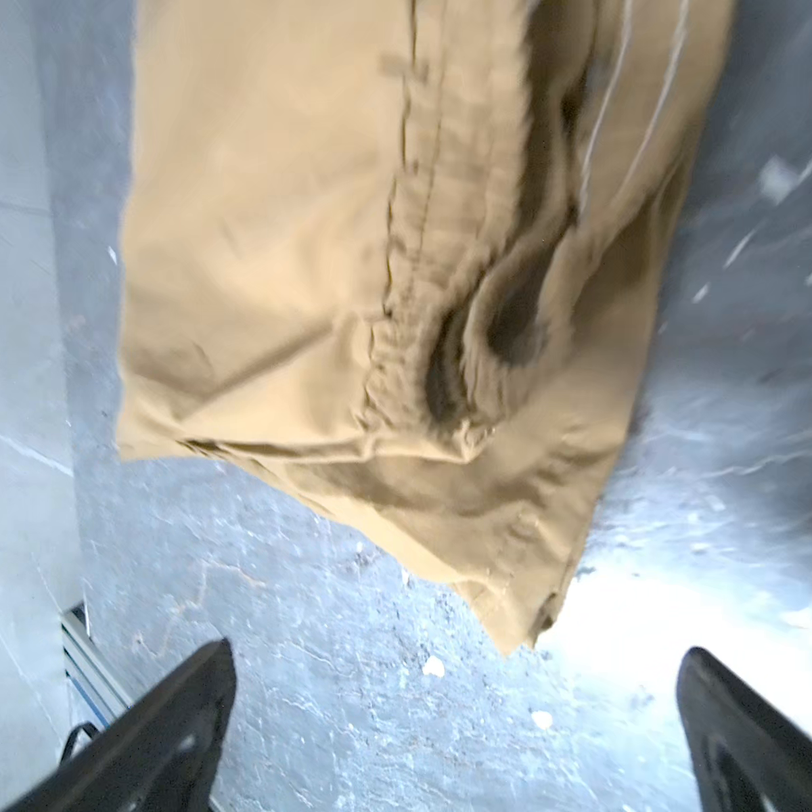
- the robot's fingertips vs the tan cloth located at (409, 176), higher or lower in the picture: Lower.
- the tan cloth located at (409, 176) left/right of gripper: Left.
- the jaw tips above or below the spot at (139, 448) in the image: Below.
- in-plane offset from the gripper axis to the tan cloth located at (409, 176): 0.013 metres to the left; 0.084 metres up.
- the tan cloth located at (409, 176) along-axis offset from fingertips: 0.090 metres.
